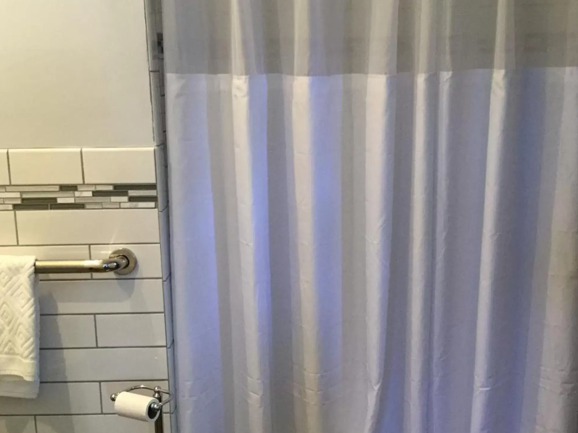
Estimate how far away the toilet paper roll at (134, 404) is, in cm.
183.0
